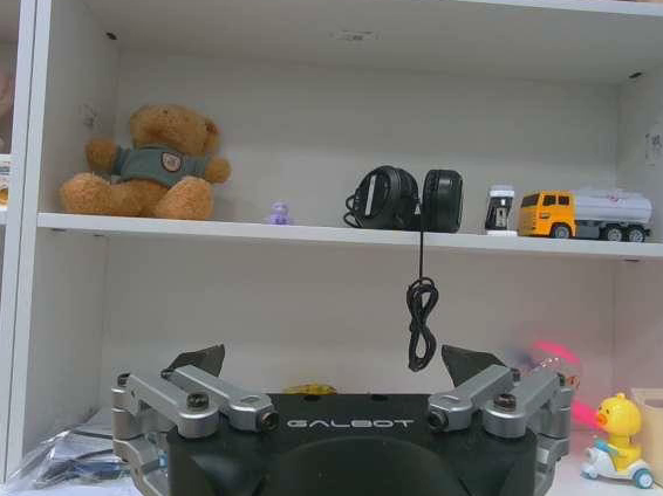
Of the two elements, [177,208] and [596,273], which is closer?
[177,208]

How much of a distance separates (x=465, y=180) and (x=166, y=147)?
0.53 metres

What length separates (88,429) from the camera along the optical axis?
59.5 centimetres

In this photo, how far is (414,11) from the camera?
2.191 feet

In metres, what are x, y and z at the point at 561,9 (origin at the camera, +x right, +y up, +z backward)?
(0.323, 0.336, -0.655)

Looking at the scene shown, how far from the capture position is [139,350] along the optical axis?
80.2cm

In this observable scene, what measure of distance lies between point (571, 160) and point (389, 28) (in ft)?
1.44

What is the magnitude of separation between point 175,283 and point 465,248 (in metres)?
0.50

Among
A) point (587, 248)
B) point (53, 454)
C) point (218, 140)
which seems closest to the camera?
point (53, 454)

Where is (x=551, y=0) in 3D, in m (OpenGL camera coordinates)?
(0.309, 0.349, -0.655)

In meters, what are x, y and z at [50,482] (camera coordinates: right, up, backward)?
(-0.334, -0.280, -0.526)

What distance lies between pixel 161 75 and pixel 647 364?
990 millimetres

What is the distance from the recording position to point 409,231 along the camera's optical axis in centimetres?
63.5

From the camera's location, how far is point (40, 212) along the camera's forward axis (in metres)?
0.57

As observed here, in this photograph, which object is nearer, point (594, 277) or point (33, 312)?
point (33, 312)

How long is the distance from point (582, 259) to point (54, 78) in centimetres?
92.4

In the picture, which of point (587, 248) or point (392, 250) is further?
point (392, 250)

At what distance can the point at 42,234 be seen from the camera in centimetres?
58.2

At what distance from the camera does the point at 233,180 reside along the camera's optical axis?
824mm

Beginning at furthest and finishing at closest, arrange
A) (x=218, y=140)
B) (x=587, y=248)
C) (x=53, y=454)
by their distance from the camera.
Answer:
1. (x=218, y=140)
2. (x=587, y=248)
3. (x=53, y=454)

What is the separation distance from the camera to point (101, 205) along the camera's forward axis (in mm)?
591

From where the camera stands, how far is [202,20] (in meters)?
0.70

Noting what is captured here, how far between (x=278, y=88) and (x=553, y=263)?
23.95 inches
